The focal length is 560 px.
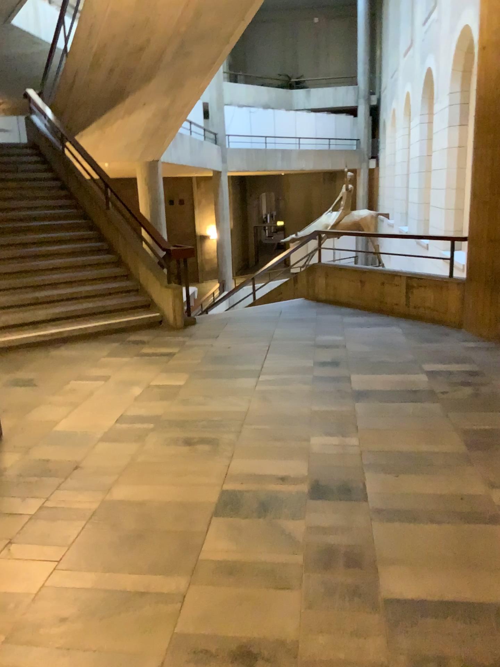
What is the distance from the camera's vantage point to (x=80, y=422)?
3.88m

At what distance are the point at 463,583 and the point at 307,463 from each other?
1138 millimetres

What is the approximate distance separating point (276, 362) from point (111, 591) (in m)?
2.97

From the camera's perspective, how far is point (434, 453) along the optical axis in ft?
10.6

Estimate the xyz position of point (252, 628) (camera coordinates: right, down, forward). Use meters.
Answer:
(0.01, 1.08, 2.00)

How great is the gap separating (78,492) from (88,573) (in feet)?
2.26

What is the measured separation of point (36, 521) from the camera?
2.71m

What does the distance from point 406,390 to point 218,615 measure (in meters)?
2.54

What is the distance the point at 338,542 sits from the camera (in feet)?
8.07

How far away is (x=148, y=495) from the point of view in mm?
2912

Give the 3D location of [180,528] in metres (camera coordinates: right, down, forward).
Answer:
(-0.33, 0.95, 2.62)

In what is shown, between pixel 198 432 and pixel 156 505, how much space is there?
2.84ft

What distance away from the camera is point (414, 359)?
490 centimetres

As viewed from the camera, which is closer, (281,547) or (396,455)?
(281,547)

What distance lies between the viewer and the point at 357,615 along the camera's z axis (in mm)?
2037

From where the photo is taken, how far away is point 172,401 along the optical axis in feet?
13.7

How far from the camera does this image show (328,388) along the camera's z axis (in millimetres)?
4309

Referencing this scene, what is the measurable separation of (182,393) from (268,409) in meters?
0.76

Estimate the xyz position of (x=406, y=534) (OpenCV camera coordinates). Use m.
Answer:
(0.70, 0.93, 2.49)
